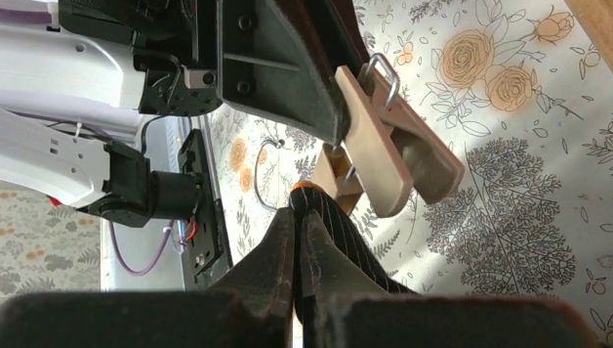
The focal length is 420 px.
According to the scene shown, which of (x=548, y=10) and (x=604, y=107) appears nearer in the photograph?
(x=604, y=107)

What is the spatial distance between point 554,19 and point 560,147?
2.89 inches

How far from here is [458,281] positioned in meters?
0.266

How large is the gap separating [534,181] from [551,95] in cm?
4.8

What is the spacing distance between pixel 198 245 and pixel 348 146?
1.437ft

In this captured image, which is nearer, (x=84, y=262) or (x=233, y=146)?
(x=233, y=146)

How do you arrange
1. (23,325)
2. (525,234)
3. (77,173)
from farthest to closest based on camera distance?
(77,173)
(525,234)
(23,325)

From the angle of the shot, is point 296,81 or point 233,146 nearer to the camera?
point 296,81

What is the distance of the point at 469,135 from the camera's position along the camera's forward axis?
0.886ft

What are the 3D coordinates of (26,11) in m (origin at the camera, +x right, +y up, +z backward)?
(-0.182, 0.106, -0.268)

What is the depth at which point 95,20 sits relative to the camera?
0.251 m

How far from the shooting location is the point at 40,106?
72.9 centimetres

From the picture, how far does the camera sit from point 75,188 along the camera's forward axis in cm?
43.2

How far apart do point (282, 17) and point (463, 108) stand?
0.521 ft

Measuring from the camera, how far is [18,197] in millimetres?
2109

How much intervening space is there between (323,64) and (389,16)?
207mm

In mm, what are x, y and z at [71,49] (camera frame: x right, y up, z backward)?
(-157, 83, -277)

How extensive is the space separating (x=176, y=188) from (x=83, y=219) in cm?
193.4

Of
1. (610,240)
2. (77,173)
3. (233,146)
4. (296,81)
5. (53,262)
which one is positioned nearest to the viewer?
(296,81)

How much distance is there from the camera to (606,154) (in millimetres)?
209

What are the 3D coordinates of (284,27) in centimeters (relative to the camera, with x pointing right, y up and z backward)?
(-0.9, 5.8, -16.7)

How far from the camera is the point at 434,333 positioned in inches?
1.25

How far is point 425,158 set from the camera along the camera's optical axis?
143 mm
